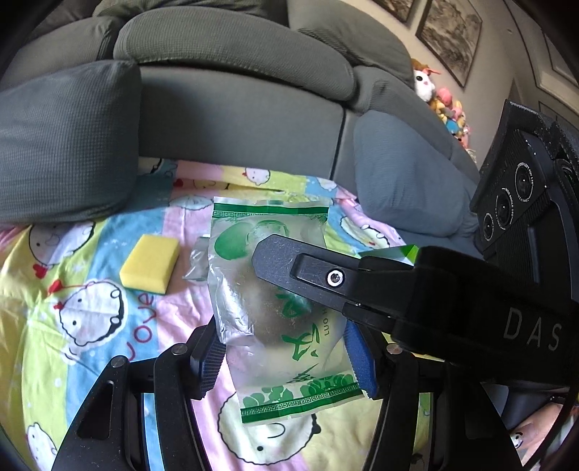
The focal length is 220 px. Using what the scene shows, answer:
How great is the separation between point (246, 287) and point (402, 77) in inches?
40.64

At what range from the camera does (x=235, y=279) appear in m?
0.10

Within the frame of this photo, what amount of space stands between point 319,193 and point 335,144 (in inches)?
7.35

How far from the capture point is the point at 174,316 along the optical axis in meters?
0.24

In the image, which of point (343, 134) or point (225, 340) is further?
point (343, 134)

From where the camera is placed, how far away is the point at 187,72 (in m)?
0.41

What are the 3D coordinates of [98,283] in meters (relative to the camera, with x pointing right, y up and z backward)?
(-0.269, -0.050, -0.230)

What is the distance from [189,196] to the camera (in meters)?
0.51

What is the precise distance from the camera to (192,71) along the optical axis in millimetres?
415

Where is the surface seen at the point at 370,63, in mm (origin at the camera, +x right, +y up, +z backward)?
(310, 683, -576)

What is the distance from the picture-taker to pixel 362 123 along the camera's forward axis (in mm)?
622

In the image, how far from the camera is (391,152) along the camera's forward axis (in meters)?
0.58

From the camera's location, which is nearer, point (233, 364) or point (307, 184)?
point (233, 364)

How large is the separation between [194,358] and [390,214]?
2.226 feet

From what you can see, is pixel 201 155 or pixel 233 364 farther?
pixel 201 155

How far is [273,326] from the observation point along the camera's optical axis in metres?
0.10

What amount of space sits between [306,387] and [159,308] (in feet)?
0.74

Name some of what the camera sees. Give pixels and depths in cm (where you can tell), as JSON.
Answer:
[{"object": "cartoon blanket", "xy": [91, 326]}, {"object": "tea sachet", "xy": [278, 312], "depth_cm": 9.8}]
